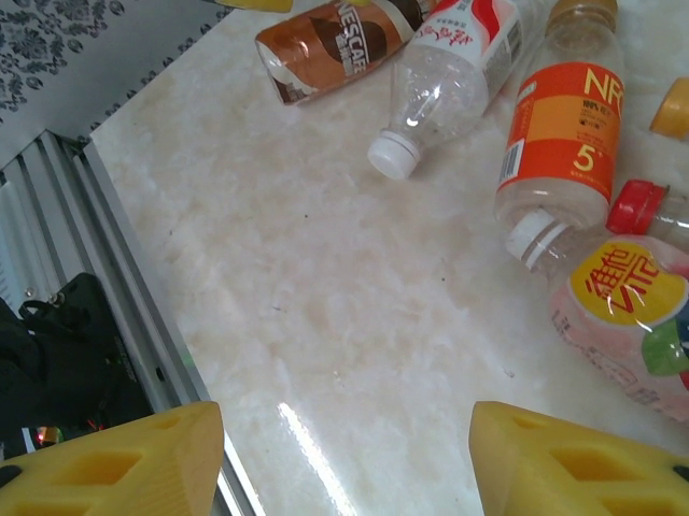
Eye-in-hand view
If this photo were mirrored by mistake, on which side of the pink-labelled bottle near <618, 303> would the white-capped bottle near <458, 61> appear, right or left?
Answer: Right.
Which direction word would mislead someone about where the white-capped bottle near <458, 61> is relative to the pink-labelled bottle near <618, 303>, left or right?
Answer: Right.
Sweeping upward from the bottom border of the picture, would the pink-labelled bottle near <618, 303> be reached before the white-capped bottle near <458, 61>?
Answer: Yes.
